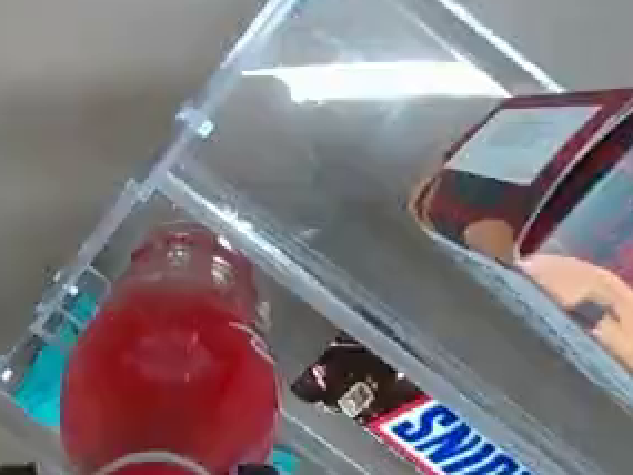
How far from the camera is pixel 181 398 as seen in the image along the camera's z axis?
16.4cm

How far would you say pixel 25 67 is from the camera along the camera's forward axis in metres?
0.357

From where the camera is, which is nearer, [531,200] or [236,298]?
[531,200]

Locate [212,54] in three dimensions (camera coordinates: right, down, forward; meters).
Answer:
(-0.045, -0.079, 0.366)

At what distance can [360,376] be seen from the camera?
0.987 feet

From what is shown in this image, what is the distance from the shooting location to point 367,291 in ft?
0.770

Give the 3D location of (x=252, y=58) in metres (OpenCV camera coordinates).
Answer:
(-0.016, -0.044, 0.209)

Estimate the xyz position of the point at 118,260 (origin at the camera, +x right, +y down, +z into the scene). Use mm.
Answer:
(-83, 10, 355)

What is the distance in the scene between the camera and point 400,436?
304 mm

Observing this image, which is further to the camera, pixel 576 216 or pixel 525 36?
pixel 525 36

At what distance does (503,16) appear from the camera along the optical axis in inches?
14.96

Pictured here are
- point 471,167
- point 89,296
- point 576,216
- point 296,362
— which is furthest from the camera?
point 89,296

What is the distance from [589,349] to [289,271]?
8.3cm

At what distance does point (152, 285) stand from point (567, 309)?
0.296 ft

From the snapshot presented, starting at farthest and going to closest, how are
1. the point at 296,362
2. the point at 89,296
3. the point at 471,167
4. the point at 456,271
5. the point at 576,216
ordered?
1. the point at 89,296
2. the point at 296,362
3. the point at 456,271
4. the point at 471,167
5. the point at 576,216

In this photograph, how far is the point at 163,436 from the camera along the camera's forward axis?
15.5 centimetres

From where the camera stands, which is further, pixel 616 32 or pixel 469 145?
pixel 616 32

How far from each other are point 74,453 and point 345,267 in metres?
0.098

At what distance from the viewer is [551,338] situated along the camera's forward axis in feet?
0.700

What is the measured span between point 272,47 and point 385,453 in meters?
0.231

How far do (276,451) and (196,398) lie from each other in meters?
0.222

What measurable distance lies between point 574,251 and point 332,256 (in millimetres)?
91

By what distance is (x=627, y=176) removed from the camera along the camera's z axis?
0.152 m
